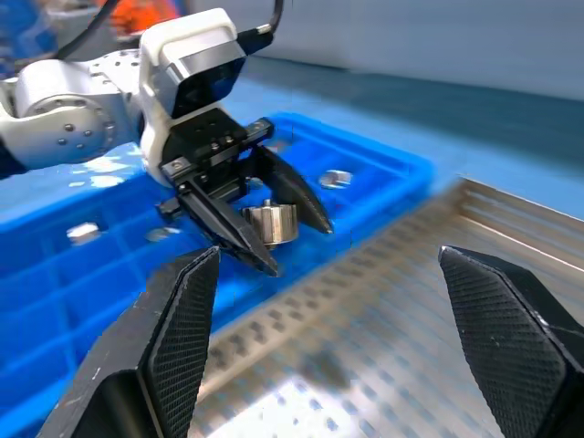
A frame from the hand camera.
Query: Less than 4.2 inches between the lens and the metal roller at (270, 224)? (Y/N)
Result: N
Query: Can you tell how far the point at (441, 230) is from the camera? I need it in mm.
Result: Roughly 293 millimetres
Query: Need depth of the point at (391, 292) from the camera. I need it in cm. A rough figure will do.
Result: Roughly 26 centimetres
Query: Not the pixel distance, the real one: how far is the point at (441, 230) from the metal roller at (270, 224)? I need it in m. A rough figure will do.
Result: Roughly 0.16 metres
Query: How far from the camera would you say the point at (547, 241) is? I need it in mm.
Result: Roughly 263 millimetres
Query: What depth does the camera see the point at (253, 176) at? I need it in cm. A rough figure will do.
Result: Roughly 25 centimetres
